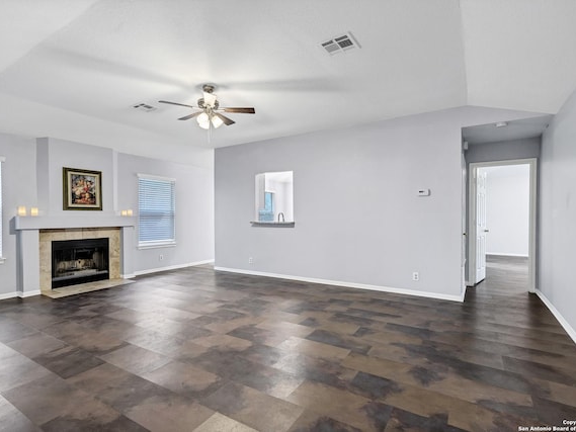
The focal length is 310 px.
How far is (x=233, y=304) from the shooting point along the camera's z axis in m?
4.48

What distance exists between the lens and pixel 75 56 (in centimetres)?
288

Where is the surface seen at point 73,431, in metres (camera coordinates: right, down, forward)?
(-1.29, 1.29, 1.82)

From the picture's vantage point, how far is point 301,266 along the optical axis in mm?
6073

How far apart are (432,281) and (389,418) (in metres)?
3.23

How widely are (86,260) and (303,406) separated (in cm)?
596

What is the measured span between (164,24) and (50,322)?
3.69 metres

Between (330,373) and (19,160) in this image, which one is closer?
(330,373)

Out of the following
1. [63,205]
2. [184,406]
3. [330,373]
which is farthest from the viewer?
[63,205]

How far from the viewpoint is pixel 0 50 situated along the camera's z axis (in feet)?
8.69

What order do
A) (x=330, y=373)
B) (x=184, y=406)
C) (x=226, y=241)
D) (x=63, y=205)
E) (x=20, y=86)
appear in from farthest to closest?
(x=226, y=241) > (x=63, y=205) > (x=20, y=86) > (x=330, y=373) > (x=184, y=406)

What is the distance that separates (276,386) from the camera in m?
2.32

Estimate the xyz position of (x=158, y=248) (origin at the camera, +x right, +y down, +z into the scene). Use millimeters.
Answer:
(-3104, 776, 7305)

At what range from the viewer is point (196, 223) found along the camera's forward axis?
27.6 ft

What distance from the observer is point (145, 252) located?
23.1 ft

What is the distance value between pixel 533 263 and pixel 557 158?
6.93 ft

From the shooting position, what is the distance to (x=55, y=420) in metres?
1.92

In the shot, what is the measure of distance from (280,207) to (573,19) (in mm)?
9514

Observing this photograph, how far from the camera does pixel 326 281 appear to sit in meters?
5.76

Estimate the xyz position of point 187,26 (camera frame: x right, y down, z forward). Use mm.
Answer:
(-824, -1553, 2510)

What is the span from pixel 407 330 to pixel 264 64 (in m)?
3.25

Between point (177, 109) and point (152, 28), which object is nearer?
point (152, 28)

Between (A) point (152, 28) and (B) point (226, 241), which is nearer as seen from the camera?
(A) point (152, 28)
